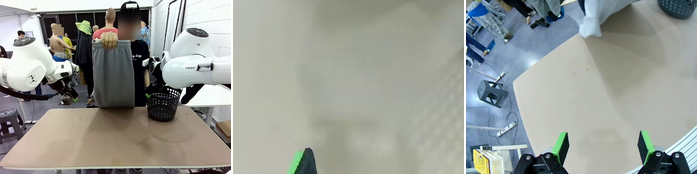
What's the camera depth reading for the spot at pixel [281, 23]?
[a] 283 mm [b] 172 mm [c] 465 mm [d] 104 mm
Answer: c
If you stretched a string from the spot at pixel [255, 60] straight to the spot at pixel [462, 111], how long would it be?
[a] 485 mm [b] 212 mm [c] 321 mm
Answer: c
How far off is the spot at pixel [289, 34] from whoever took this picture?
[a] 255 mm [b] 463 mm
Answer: b
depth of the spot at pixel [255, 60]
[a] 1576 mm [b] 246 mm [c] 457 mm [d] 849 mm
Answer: c
